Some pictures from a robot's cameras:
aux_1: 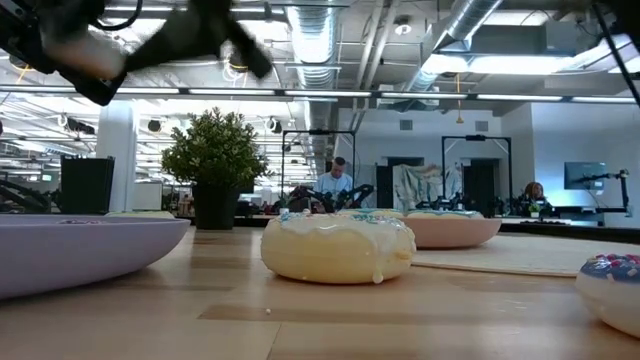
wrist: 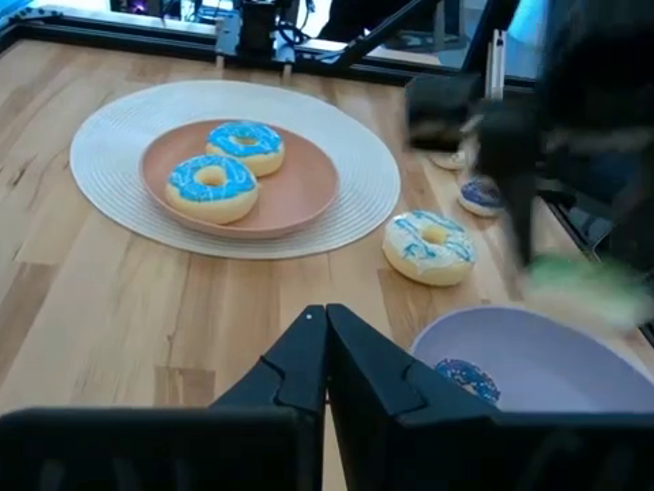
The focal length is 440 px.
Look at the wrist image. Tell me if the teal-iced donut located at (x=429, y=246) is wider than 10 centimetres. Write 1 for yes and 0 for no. 0
